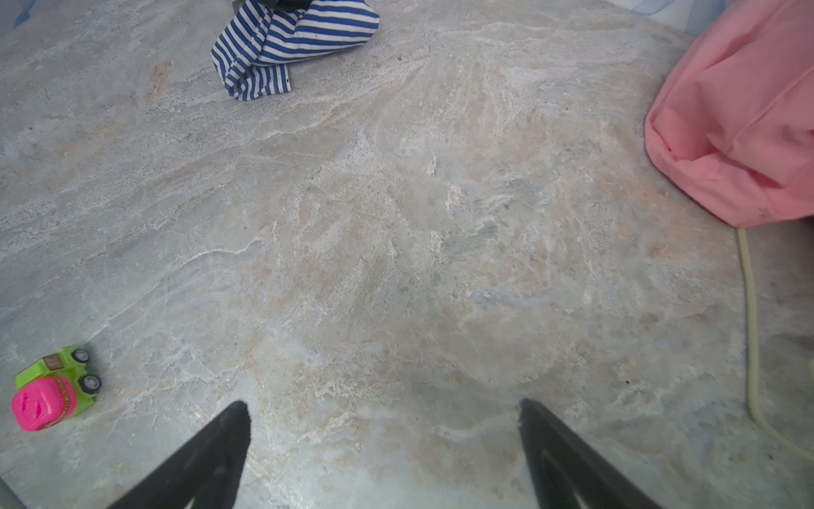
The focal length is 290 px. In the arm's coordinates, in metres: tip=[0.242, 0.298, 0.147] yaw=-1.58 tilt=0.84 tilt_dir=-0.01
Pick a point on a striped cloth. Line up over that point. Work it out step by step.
Striped cloth: at (269, 37)
Going straight down, the gripper lands at: (385, 391)
Gap right in the image ≈ -0.122 m
Gap up in the image ≈ 0.327 m
Image right, in the arm's axes = (cos(yaw), sin(yaw)) = (cos(-1.58), sin(-1.58)) = (-0.009, -1.000)
Image up, in the arm's axes = (-sin(yaw), cos(yaw)) = (1.000, -0.009)
Move = gap right * image right + gap up * image up = -0.122 * (-0.009, -1.000) + 0.327 * (1.000, -0.009) = (0.328, 0.119) m
Target = tip + move = (0.242, 0.298) + (0.328, 0.119) = (0.570, 0.417) m
Length of the move = sqrt(0.328^2 + 0.119^2) = 0.349 m
Lined up before moving (within 0.02 m)? 0.349 >= 0.02, so no
